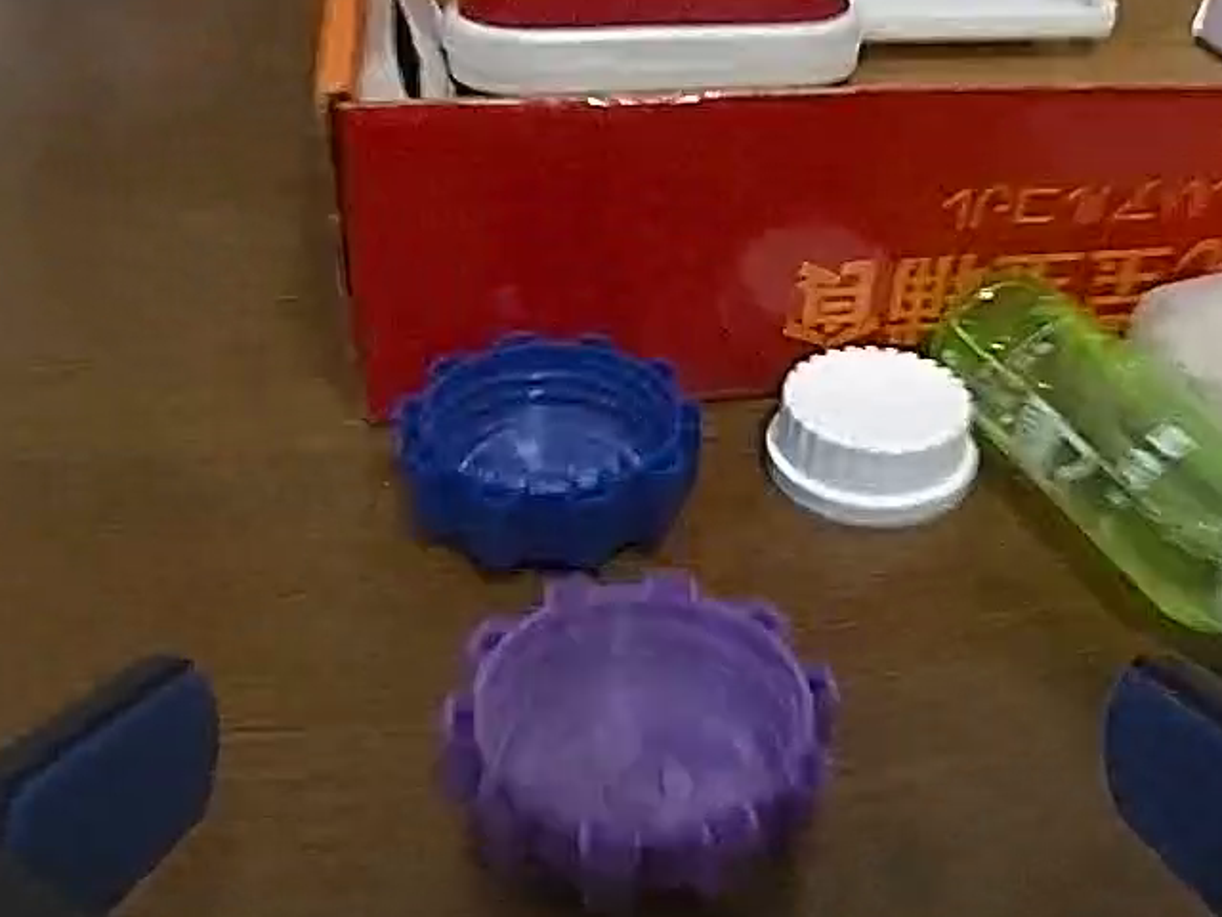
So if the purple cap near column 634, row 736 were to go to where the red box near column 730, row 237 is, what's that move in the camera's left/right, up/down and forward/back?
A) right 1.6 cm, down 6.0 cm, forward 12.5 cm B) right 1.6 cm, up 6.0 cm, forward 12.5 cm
B
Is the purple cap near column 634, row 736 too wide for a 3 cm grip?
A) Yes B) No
A
